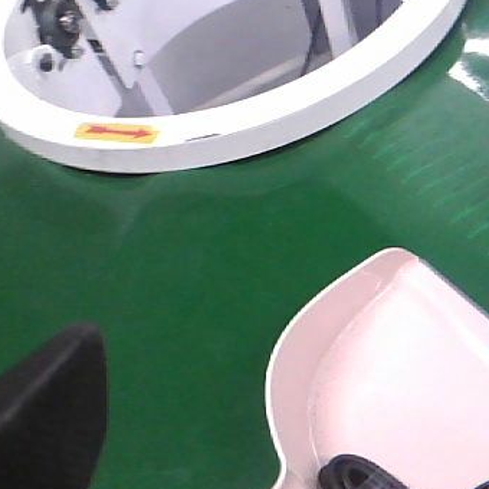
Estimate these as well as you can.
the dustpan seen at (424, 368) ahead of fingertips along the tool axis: 10.9 inches
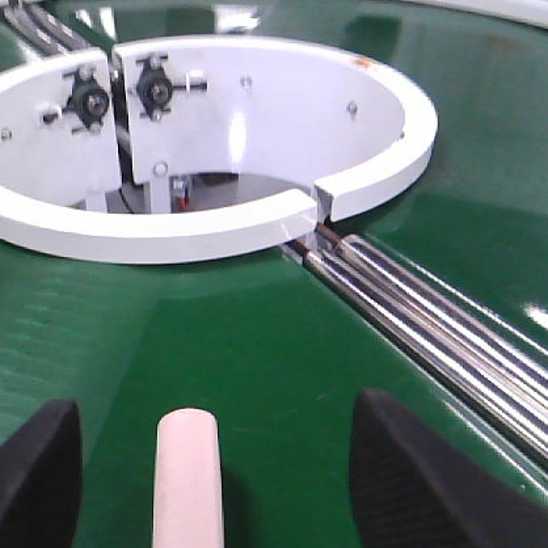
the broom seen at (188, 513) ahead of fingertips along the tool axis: 7.3 inches
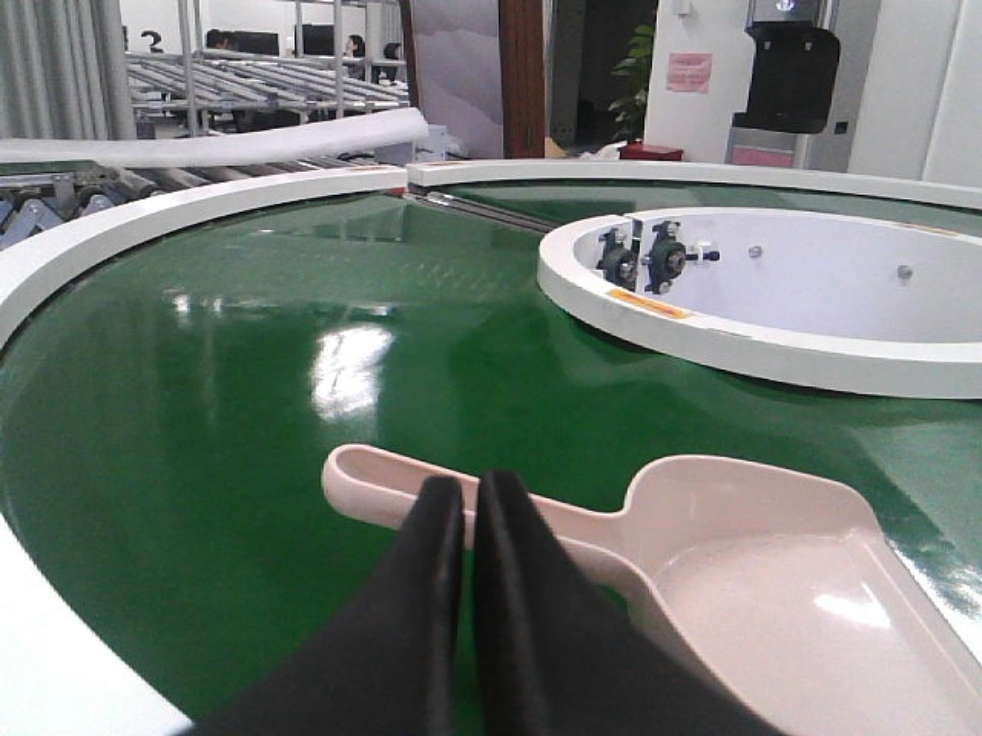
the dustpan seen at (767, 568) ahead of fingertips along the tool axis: 8.2 inches
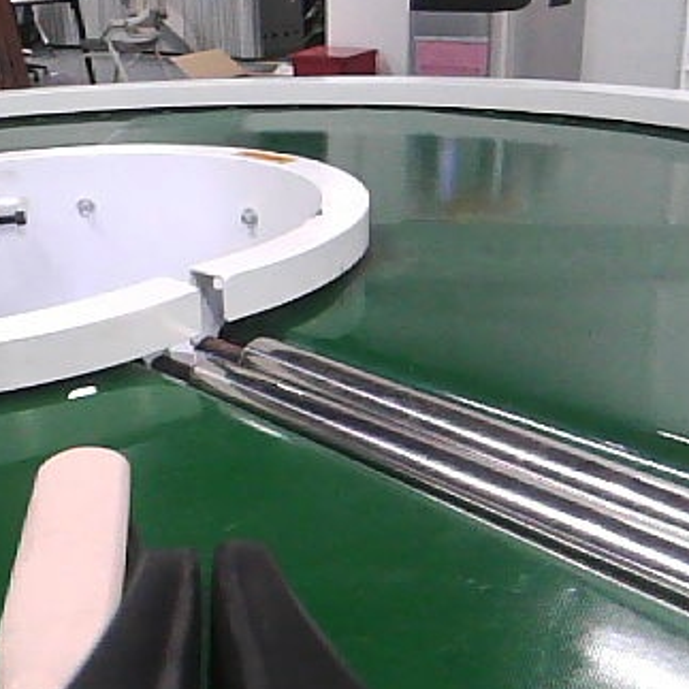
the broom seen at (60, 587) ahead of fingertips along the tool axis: 7.4 inches
